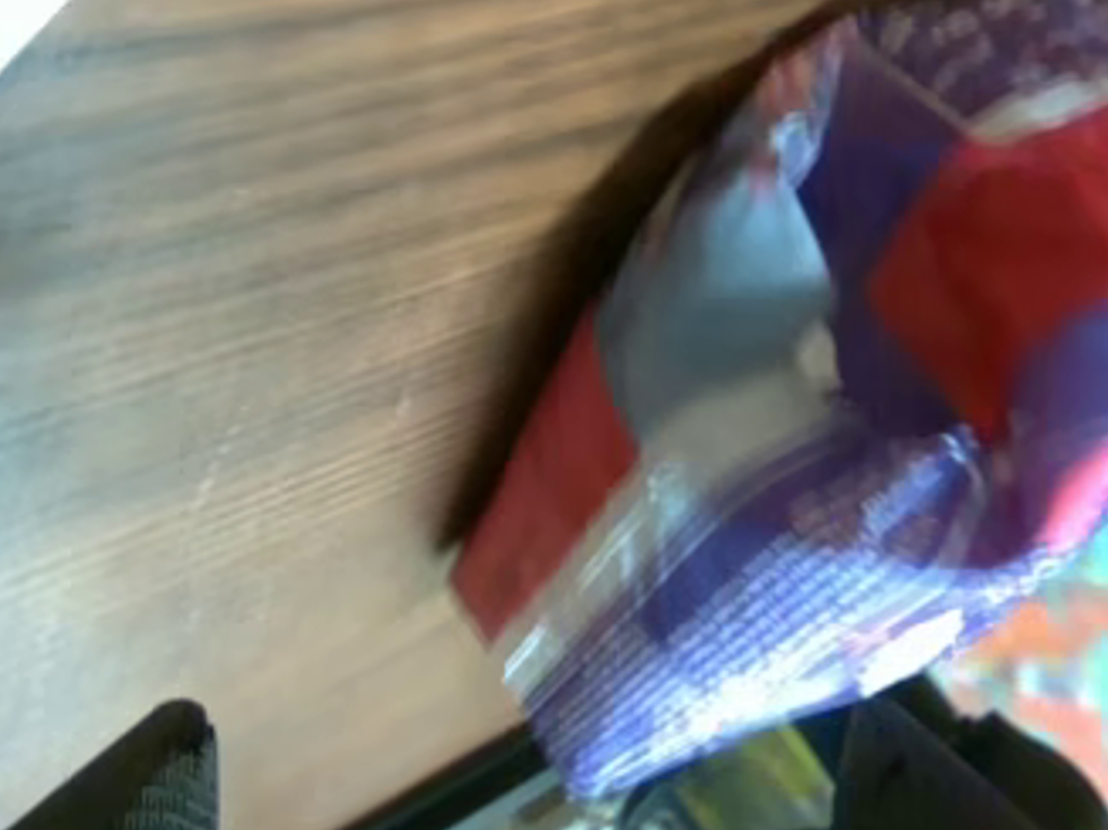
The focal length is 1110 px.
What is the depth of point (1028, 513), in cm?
11.1
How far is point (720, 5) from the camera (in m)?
0.11
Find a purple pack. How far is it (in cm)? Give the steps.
Position in the image: (1065, 177)
Endpoints: (744, 107), (1093, 526)
Size in pixels = √((1093 − 744)² + (526 − 107)²) = 545 px
Physical size ≈ 5.7 cm
Depth = focal length × physical size ÷ size in pixels = 1110 × 5.7 ÷ 545 = 11.6 cm
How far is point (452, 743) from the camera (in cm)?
35.4
